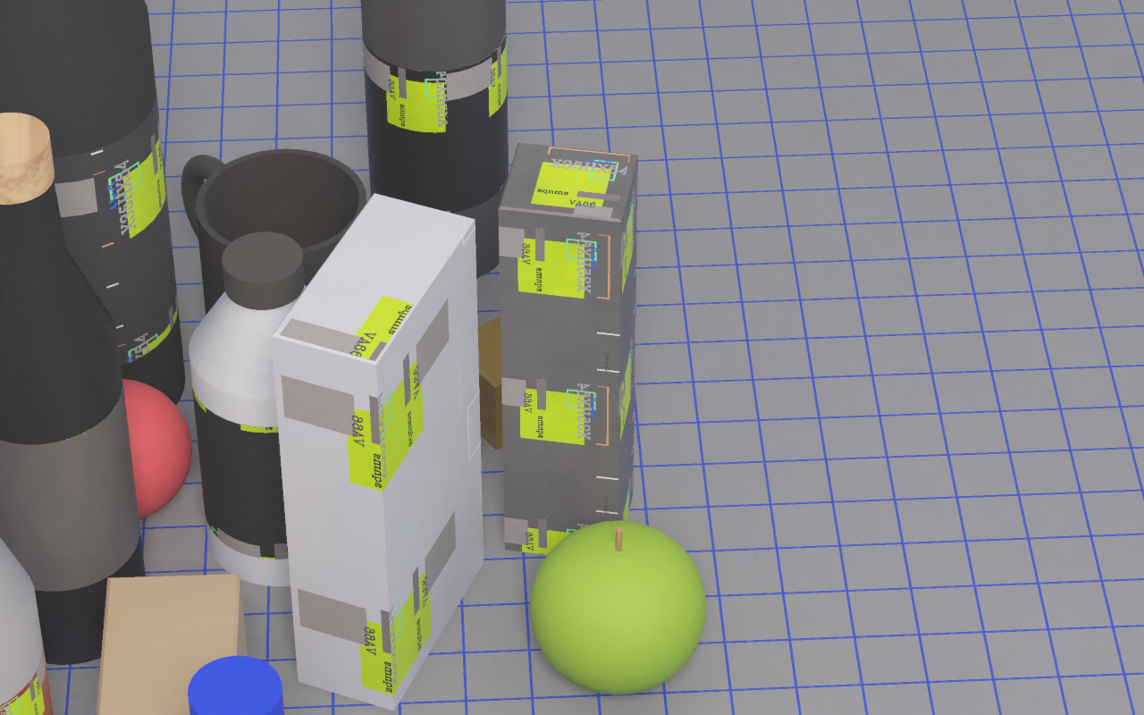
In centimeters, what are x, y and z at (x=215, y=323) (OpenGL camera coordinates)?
(-13.4, 1.3, -127.8)

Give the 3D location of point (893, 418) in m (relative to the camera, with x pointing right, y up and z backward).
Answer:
(0.133, -0.025, -1.410)

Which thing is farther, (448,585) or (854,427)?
(854,427)

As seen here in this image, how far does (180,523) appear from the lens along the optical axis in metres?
1.36

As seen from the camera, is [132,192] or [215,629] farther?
[132,192]

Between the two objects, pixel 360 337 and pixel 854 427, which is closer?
pixel 360 337

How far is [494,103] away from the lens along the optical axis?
1426 mm

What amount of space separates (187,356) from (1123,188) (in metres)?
0.42

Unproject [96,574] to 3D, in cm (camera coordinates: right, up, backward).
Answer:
(-17.9, -8.1, -128.0)

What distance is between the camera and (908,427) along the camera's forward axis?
140.6 centimetres

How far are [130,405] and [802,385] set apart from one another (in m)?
0.28

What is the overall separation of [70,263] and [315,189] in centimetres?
23.1

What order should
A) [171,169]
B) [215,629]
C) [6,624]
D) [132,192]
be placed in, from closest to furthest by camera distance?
[6,624], [215,629], [132,192], [171,169]

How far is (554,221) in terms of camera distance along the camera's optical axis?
123.6 centimetres

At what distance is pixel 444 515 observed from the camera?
1284mm

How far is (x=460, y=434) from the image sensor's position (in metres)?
1.28

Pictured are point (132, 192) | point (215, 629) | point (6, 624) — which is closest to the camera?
point (6, 624)

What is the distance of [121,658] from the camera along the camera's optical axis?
1.22 m

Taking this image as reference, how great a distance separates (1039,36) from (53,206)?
591 millimetres

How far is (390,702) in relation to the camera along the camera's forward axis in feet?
4.21

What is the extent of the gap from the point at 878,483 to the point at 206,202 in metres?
0.30

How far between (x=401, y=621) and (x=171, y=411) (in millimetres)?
144

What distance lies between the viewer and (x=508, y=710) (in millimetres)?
1288
